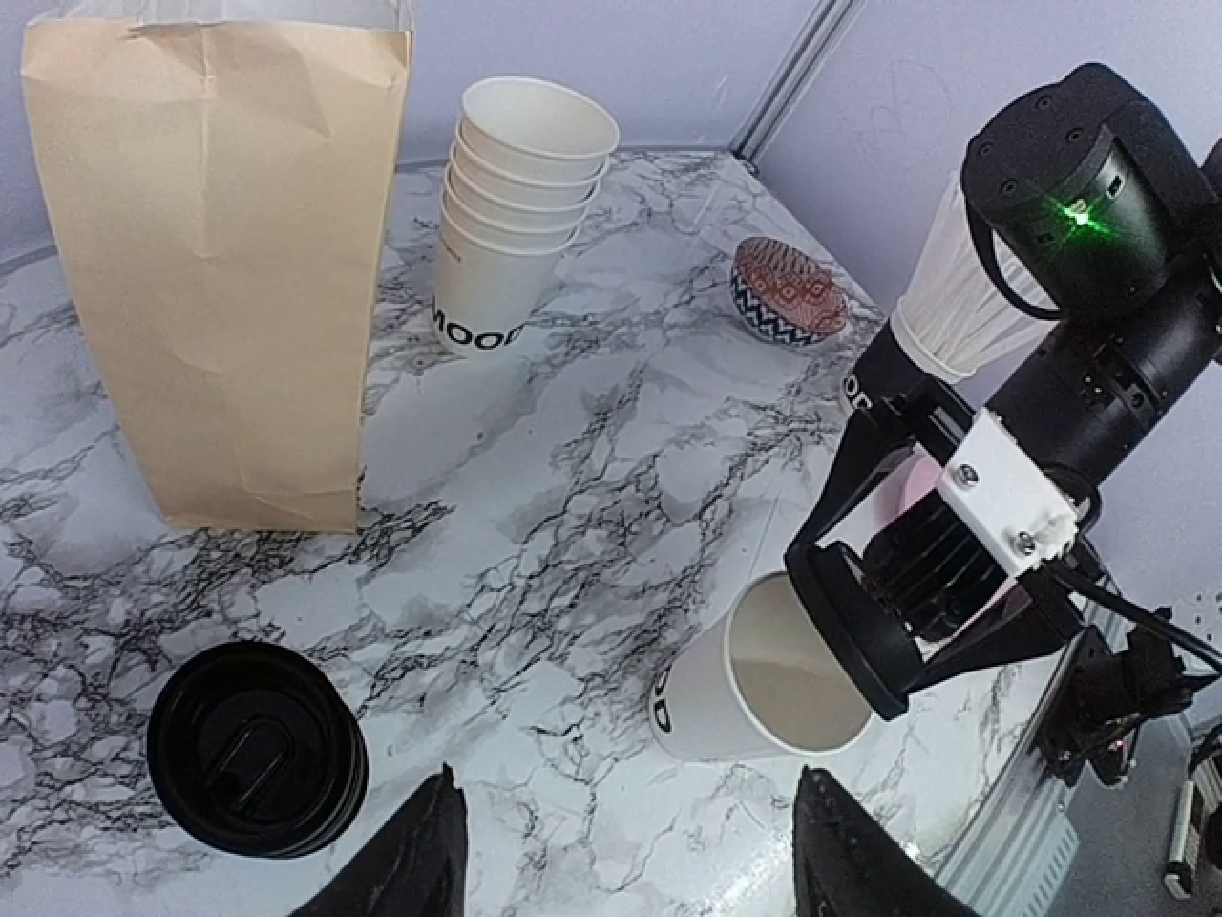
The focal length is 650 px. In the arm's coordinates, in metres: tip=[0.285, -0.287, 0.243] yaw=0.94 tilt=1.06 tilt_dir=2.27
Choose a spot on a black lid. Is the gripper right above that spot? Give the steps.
Black lid: pixel (256, 746)
Spot straight below the gripper: (443, 827)
Offset right in the picture ≈ -0.088 m
Offset up in the picture ≈ 0.022 m
Picture right, in the arm's axes = (cos(yaw), sin(yaw)) = (cos(0.94), sin(0.94)) = (0.590, 0.808)
Picture up, in the arm's axes = (-sin(yaw), cos(yaw)) = (-0.808, 0.590)
Move = offset right × picture right + offset up × picture up = -0.088 × (0.590, 0.808) + 0.022 × (-0.808, 0.590) = (-0.070, -0.058) m
Goal = tip + move = (0.285, -0.287) + (-0.070, -0.058) = (0.215, -0.345) m
Length of the move = √((-0.070)² + (-0.058)²) = 0.091 m
Lined up (within 0.02 m)? 0.091 ≥ 0.02, so no
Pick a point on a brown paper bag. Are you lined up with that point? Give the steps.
Brown paper bag: pixel (218, 157)
Spot straight below the gripper: (443, 827)
Offset right in the picture ≈ -0.115 m
Offset up in the picture ≈ 0.141 m
Picture right, in the arm's axes = (cos(yaw), sin(yaw)) = (cos(0.94), sin(0.94)) = (0.590, 0.808)
Picture up, in the arm's axes = (-sin(yaw), cos(yaw)) = (-0.808, 0.590)
Move = offset right × picture right + offset up × picture up = -0.115 × (0.590, 0.808) + 0.141 × (-0.808, 0.590) = (-0.182, -0.010) m
Goal = tip + move = (0.285, -0.287) + (-0.182, -0.010) = (0.103, -0.297) m
Length of the move = √((-0.182)² + (-0.010)²) = 0.182 m
Lined up (within 0.02 m)? 0.182 ≥ 0.02, so no
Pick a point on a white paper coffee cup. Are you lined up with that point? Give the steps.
White paper coffee cup: pixel (489, 285)
Spot straight below the gripper: (443, 827)
Offset right in the picture ≈ -0.018 m, ignoring height (the point only appears right of the landing spot because of the viewpoint)
Offset up in the picture ≈ 0.288 m
Picture right, in the arm's axes = (cos(yaw), sin(yaw)) = (cos(0.94), sin(0.94)) = (0.590, 0.808)
Picture up, in the arm's axes = (-sin(yaw), cos(yaw)) = (-0.808, 0.590)
Move = offset right × picture right + offset up × picture up = -0.018 × (0.590, 0.808) + 0.288 × (-0.808, 0.590) = (-0.243, 0.155) m
Goal = tip + move = (0.285, -0.287) + (-0.243, 0.155) = (0.042, -0.132) m
Length of the move = √((-0.243)² + 0.155²) = 0.288 m
Lined up (within 0.02 m)? 0.288 ≥ 0.02, so no
